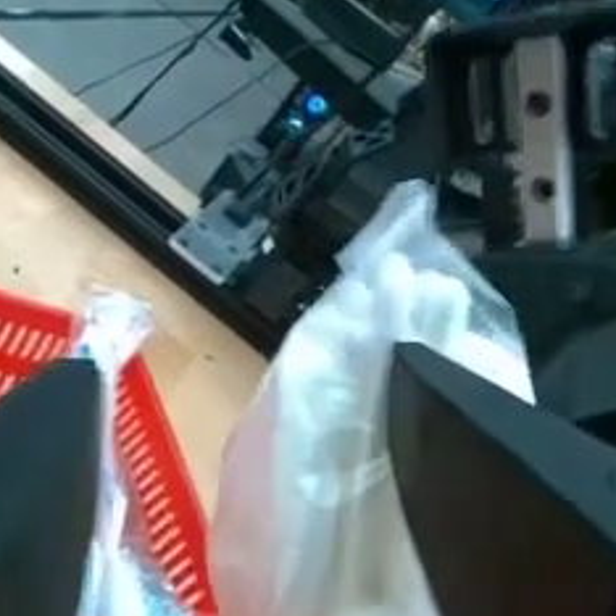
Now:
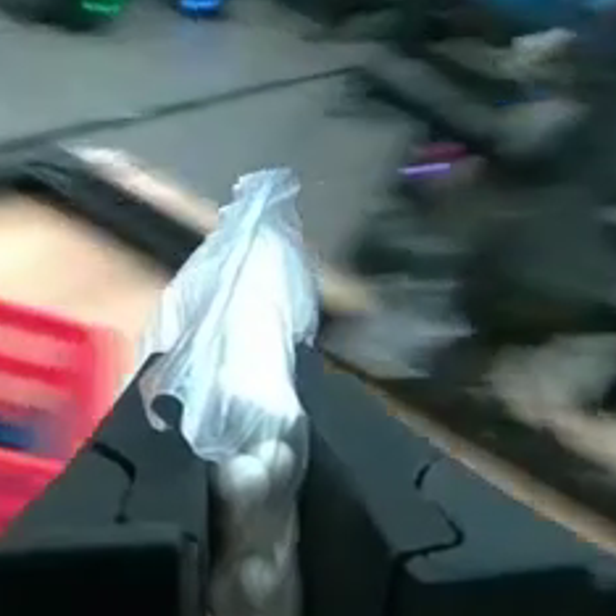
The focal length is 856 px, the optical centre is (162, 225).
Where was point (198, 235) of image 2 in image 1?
[50, 115]
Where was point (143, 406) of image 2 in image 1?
on the gripper
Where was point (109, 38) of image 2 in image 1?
out of view
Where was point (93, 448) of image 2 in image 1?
on the gripper
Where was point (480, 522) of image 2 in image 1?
on the gripper
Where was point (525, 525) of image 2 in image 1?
on the gripper
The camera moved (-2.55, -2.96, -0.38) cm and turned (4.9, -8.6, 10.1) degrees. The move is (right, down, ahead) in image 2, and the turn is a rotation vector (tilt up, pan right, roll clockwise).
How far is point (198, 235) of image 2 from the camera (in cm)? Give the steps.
In image 1: (50, 115)
Lens distortion: small
With the camera's turn undone = (50, 115) rotated by (-4.9, 8.6, -10.1) degrees = (168, 199)
Disparity in y = 199 - 235 = -36 px
Pixels from centre = 199 - 225 = -26 px
Depth = (focal length * move down - pixels from centre * move ahead) / disparity = (856 * (-2.96) - (-26) * (-0.38)) / (-36) = (-2533.76 - 9.88) / (-36) = -2543.64 / (-36) = 70.7 cm
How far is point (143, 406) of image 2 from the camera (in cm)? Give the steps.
In image 1: it moves with the camera, so can't triangulate
Depth by eye: about 8.5 cm
